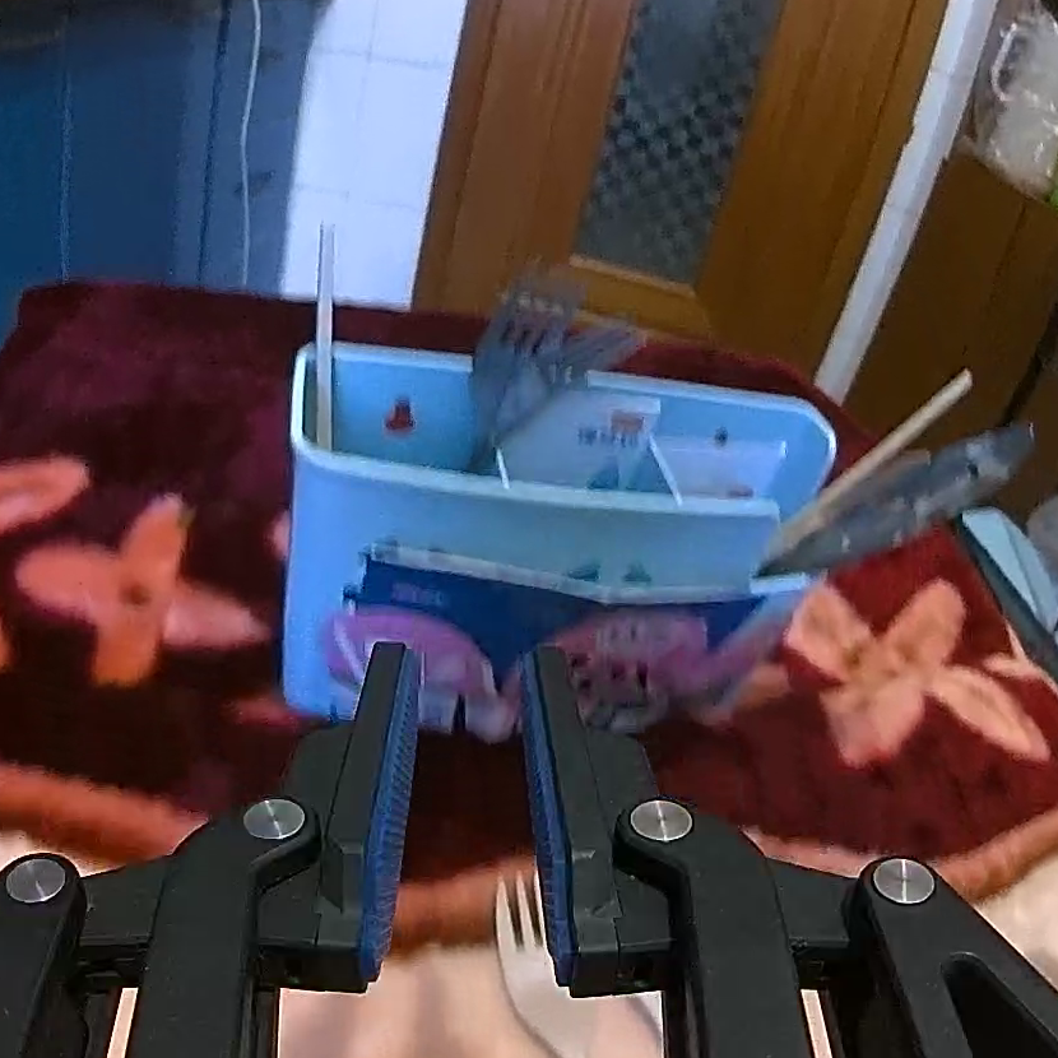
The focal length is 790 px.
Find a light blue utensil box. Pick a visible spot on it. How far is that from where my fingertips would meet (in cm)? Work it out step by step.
Where the fingertips would meet: pixel (475, 667), depth ≈ 13.1 cm
Light blue utensil box: pixel (398, 479), depth ≈ 20.3 cm
Forward = object depth - fingertip depth = 20.3 - 13.1 = 7.2 cm
Right of the fingertips ≈ -2.0 cm
Down from the fingertips ≈ -3.0 cm
Straight-line distance = sqrt(forward^2 + right^2 + down^2) = sqrt(7.2^2 + (-2.0)^2 + (-3.0)^2) = 8.1 cm
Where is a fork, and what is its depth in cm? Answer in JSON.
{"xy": [546, 1008], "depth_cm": 18.8}
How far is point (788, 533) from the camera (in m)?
0.280
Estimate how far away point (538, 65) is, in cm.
131.7
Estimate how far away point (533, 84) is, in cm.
134.0
